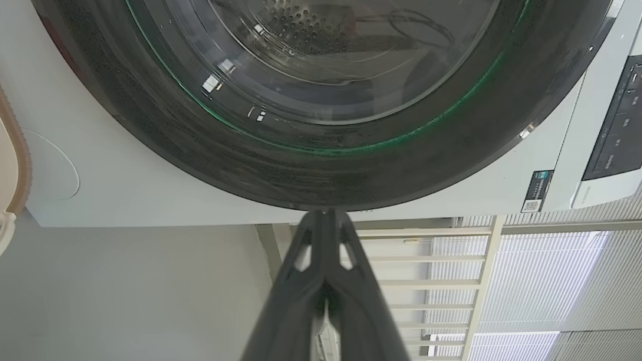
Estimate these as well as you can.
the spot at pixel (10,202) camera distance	16.0 inches
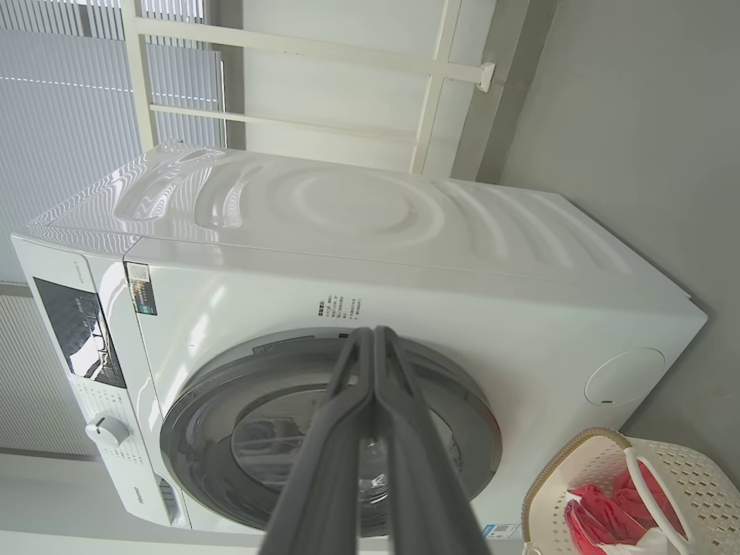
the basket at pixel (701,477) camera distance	15.6 inches
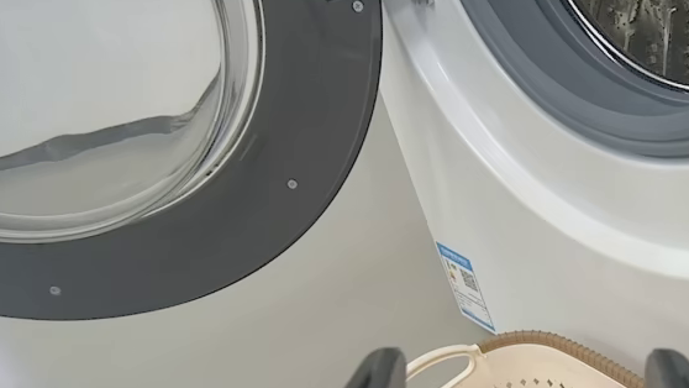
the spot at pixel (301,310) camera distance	37.4 inches
